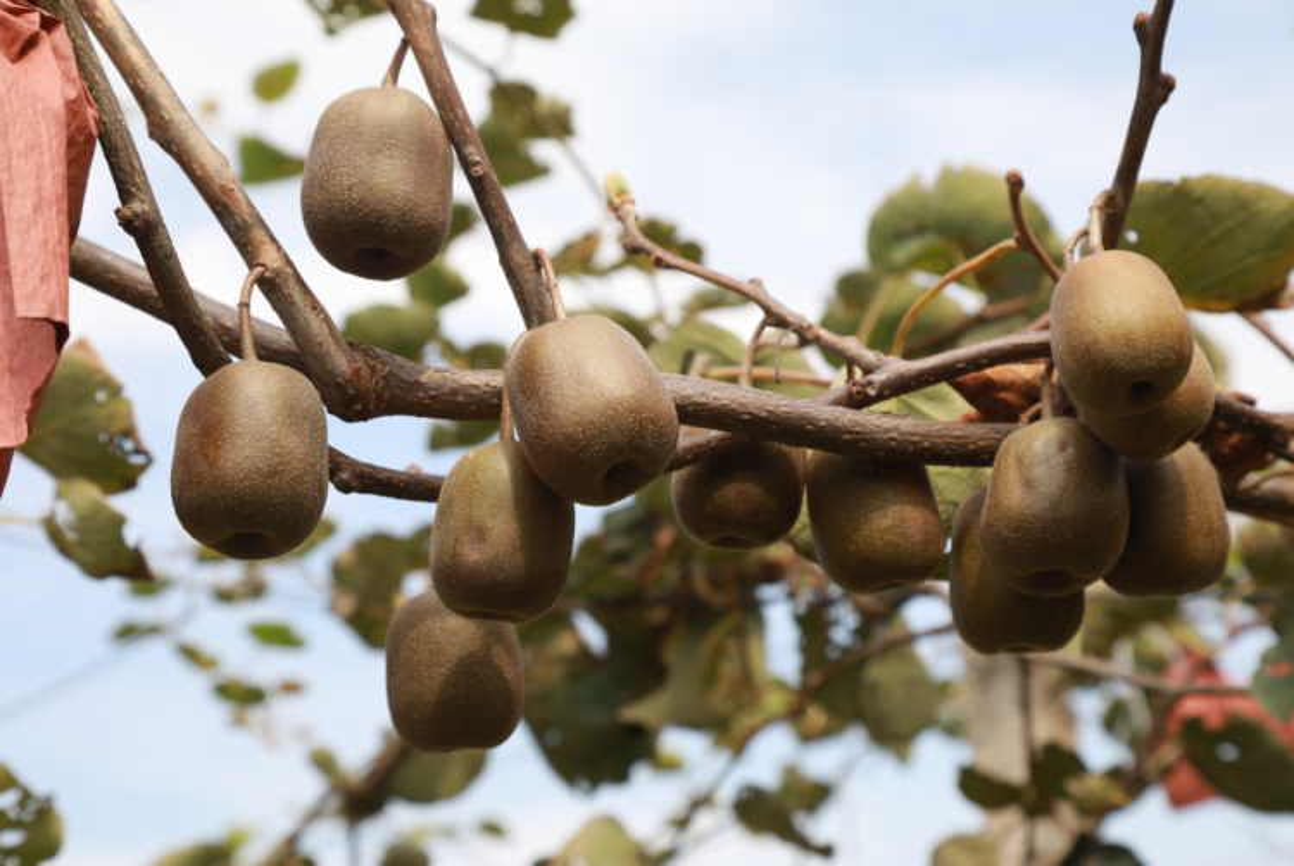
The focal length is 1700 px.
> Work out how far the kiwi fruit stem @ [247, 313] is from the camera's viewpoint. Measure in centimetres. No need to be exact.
About 48 centimetres.
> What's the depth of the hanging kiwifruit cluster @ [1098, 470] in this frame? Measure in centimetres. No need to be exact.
It's roughly 51 centimetres from the lens.
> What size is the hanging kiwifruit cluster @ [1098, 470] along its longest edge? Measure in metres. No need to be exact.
Roughly 0.12 metres.
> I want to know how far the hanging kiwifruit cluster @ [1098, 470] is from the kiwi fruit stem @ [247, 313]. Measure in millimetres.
I'd say 253 millimetres.
